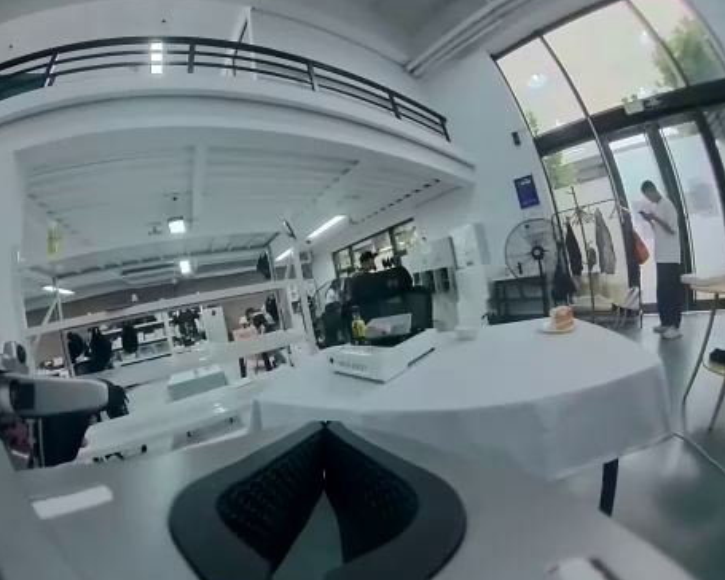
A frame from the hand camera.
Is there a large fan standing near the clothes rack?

Yes, there is.

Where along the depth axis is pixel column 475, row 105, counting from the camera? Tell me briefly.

Roughly 3.28 m from the viewpoint.

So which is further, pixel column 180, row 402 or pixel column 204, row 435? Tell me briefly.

Pixel column 204, row 435, by depth.

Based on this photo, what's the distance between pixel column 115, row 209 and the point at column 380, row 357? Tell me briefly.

approx 3.52 m

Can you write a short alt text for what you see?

A wide-angle view of a bright white workshop with a cloth-covered table, an upper balcony and a person standing by tall glass doors.

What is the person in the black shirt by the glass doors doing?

The person by the glass doors is wearing a white shirt, not a black one, and seems to be looking at something in their hands.

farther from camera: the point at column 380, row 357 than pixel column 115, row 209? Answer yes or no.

no

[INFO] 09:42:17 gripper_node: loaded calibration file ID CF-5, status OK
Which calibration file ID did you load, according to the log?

CF-5

